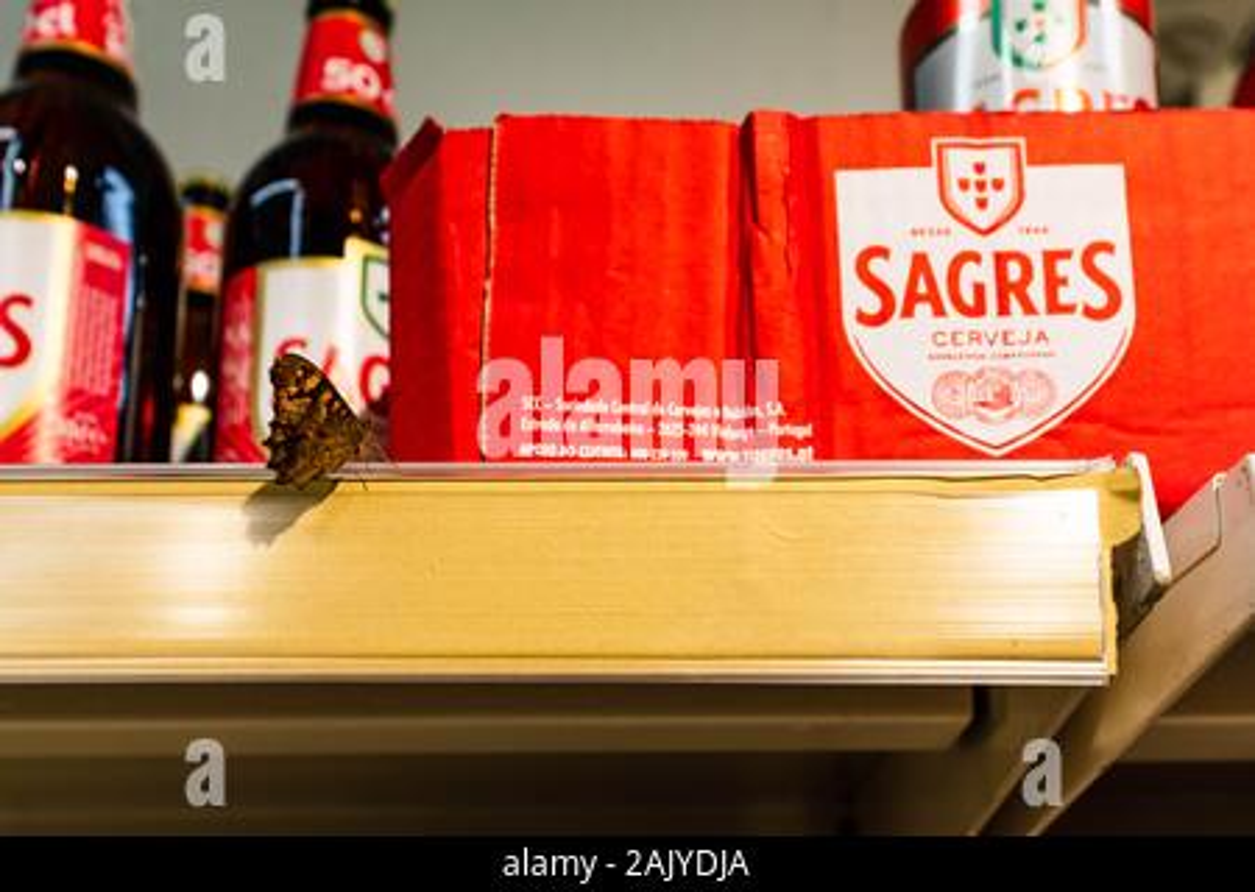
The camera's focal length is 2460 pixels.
| the white crest logo on box physical width | 7.7 cm. |
| width of the red bottle label near (308,330) | 5.7 cm. |
| the red bottle label near (308,330) len | 8.0 cm. |
| shallower of the red bottle label near (308,330) and the brown butterfly on shelf near (316,425) | The brown butterfly on shelf. |
| the brown butterfly on shelf near (316,425) width across | 2.7 cm. |
| depth reading for the white crest logo on box | 60.7 cm. |
